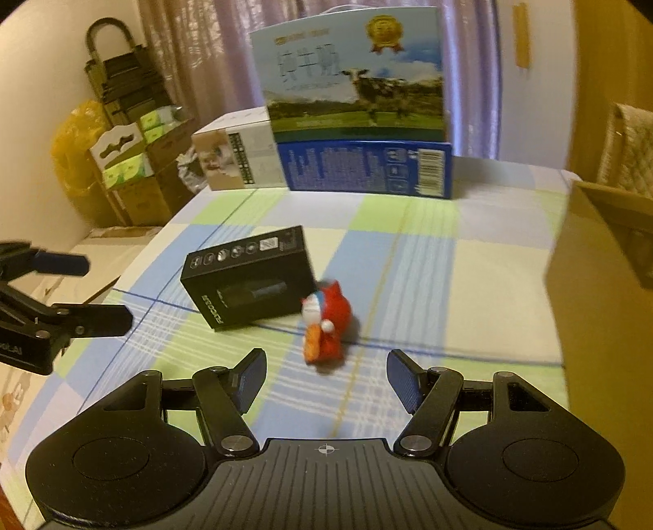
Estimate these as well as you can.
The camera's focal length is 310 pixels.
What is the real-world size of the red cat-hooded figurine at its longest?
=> Approximately 6.5 cm
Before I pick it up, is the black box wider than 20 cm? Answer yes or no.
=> No
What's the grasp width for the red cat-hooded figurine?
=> Approximately 3.9 cm
